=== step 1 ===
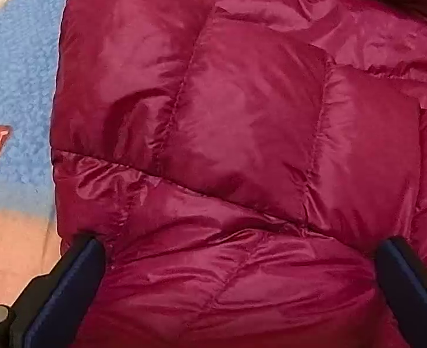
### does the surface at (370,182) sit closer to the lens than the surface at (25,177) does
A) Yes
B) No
A

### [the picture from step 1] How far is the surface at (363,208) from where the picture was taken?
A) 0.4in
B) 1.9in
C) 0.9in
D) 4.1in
D

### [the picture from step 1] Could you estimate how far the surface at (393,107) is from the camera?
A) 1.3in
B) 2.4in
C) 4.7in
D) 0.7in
C

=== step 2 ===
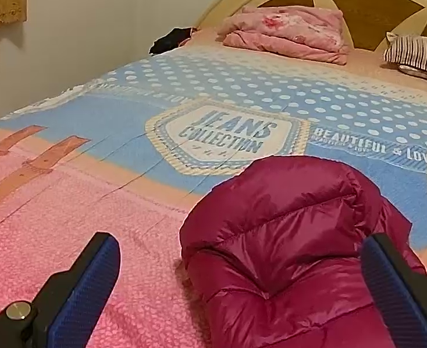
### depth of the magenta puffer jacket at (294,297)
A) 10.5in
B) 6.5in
A

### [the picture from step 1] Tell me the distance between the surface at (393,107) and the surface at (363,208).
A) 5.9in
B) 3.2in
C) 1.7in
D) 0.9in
C

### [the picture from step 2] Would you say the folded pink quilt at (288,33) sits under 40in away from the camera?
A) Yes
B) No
B

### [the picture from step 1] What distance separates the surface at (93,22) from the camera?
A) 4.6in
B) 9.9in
A

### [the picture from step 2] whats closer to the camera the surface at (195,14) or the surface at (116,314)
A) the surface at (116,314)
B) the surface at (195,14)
A

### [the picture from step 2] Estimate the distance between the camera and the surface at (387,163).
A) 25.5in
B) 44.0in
A

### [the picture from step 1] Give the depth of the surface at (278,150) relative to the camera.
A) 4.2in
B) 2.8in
A

